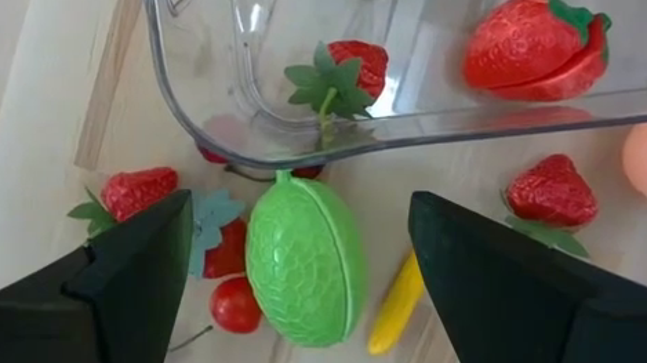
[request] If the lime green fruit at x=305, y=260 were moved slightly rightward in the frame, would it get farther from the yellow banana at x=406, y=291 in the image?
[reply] no
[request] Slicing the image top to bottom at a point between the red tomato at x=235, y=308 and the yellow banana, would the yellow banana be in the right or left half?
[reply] right
